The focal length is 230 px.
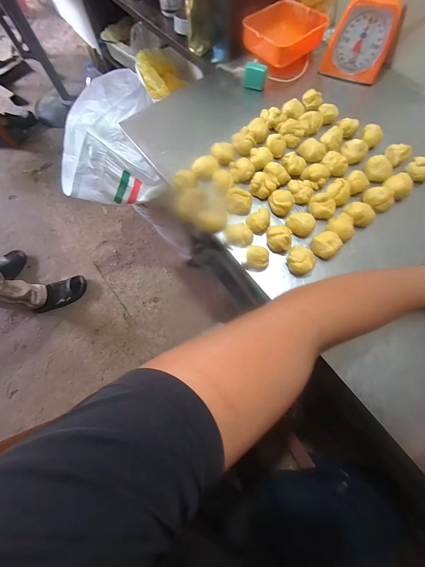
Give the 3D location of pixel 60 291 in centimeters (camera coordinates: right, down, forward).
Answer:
(-73.5, 3.8, 113.4)

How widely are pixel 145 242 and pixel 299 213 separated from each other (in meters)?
1.030

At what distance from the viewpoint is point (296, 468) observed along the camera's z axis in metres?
0.556

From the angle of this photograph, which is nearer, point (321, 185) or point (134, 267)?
point (321, 185)

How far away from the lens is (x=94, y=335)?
110.9 cm

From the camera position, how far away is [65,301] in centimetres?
114.2

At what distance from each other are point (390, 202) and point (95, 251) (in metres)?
1.282

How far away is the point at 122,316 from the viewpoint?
115.0 centimetres

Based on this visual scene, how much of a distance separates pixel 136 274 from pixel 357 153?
1066 millimetres

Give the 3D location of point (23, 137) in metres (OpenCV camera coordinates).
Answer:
(-1.238, -0.954, 1.532)

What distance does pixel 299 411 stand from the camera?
3.032 feet

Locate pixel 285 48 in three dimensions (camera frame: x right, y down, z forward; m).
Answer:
(0.155, -0.499, 0.496)

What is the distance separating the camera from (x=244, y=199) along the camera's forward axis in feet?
1.339

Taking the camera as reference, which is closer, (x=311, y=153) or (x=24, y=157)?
(x=311, y=153)

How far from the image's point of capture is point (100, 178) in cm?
68.7

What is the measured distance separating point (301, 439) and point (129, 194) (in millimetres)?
1054

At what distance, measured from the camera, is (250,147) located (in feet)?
1.476

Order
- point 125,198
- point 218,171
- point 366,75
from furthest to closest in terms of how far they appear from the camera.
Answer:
point 125,198
point 366,75
point 218,171

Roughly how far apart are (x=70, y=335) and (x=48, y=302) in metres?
0.199

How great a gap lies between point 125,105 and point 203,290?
777mm

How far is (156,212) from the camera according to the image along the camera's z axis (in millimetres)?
1184

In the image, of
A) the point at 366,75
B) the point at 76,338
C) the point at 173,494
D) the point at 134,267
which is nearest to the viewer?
the point at 173,494

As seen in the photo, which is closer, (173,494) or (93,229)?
(173,494)
